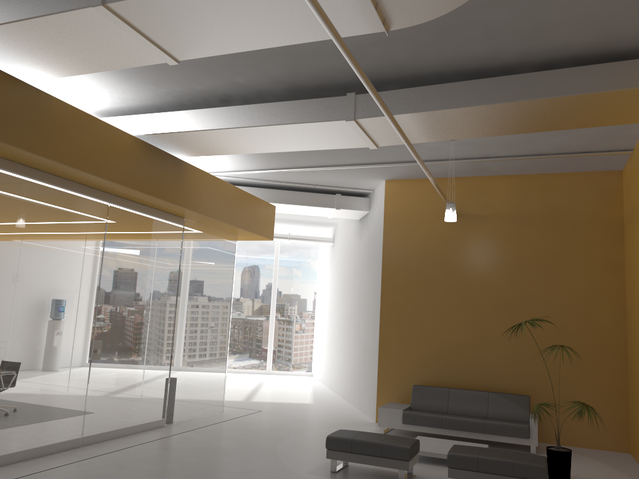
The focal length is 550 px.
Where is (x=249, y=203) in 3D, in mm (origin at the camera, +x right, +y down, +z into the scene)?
(-1279, -665, 10085)

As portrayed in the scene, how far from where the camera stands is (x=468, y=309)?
31.8 ft

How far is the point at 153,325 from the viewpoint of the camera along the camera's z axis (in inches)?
329

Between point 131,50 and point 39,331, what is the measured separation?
11.4ft

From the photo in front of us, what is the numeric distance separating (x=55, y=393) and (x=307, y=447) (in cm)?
335

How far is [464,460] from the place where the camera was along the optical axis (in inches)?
232

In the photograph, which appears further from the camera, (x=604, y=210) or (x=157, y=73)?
(x=604, y=210)

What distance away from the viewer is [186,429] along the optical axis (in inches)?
332

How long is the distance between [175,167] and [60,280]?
2.29 meters

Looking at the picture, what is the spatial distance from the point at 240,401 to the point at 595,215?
25.1 ft

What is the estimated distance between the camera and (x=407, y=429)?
8747 millimetres

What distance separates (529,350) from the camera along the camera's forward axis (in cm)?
924

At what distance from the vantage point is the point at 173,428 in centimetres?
847

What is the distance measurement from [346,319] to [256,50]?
28.0 feet

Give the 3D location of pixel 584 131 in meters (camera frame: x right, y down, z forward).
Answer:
(3.61, -1.48, 7.54)

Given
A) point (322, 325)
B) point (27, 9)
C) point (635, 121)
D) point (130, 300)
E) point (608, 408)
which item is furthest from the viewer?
point (322, 325)

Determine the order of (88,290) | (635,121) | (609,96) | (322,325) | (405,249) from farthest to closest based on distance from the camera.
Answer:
1. (322,325)
2. (405,249)
3. (88,290)
4. (635,121)
5. (609,96)

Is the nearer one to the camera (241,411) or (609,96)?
(609,96)

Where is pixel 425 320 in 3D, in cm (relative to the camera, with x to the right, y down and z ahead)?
(190, 145, 994)

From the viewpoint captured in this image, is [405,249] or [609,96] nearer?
[609,96]

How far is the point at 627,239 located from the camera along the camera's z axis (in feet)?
28.6

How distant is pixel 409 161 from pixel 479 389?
13.3ft

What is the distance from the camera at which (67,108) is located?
618 centimetres
